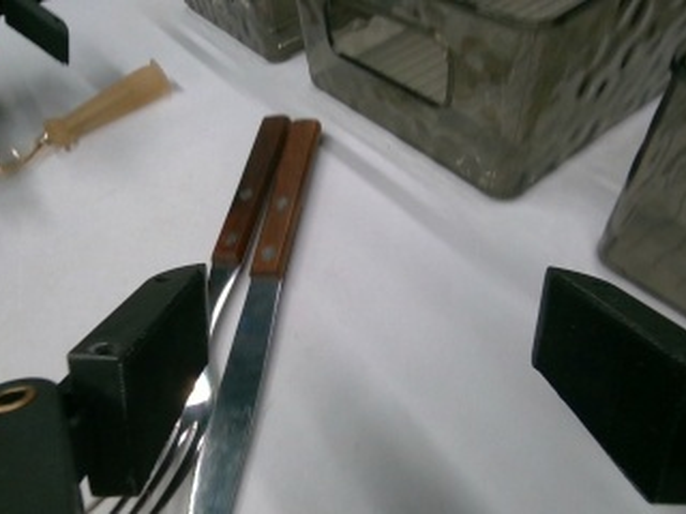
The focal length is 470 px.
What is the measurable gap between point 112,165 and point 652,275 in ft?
0.855

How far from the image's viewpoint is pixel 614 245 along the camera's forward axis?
0.554 ft

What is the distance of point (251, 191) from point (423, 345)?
104 mm

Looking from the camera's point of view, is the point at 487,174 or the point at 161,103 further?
the point at 161,103

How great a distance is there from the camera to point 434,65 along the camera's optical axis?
188 millimetres

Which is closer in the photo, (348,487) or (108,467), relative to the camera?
(108,467)

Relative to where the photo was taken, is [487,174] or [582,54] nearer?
[582,54]

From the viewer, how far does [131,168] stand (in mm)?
253

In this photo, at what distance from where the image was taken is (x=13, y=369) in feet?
0.587

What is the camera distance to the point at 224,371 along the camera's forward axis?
0.166m

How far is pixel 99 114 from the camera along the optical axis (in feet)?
0.915

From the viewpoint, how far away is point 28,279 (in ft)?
0.687

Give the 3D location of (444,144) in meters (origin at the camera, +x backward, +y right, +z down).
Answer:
(-0.209, 0.045, -0.050)

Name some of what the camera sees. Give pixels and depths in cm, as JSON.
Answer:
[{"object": "wooden-handled fork", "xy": [239, 228], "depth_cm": 19.8}, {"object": "wooden-handled steel knife", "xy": [260, 311], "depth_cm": 17.6}]

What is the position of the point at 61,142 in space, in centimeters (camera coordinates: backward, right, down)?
(-27.0, -16.8, -6.9)

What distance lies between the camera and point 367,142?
0.240m

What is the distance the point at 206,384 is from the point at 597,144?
0.199 metres

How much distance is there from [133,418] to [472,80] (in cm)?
16.1
